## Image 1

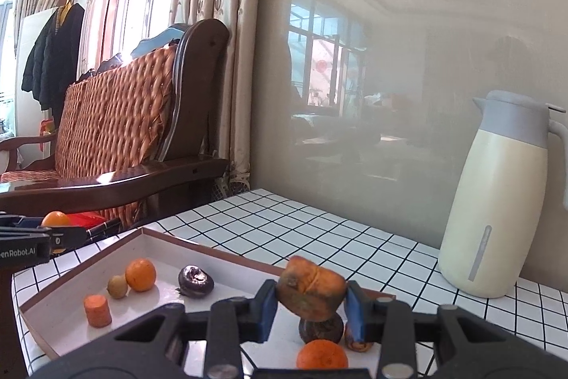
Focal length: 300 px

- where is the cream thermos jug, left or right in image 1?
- right
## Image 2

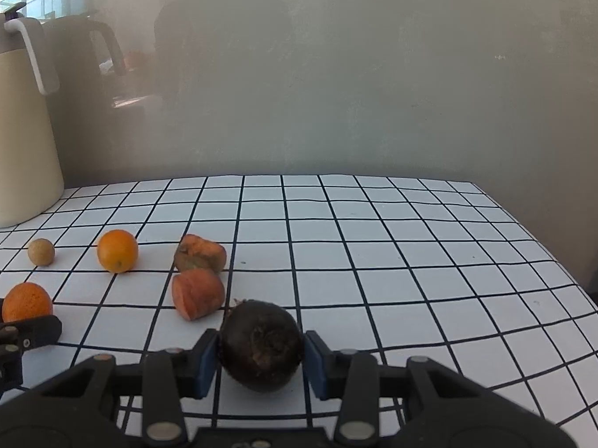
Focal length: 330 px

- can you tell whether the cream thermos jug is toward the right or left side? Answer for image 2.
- left
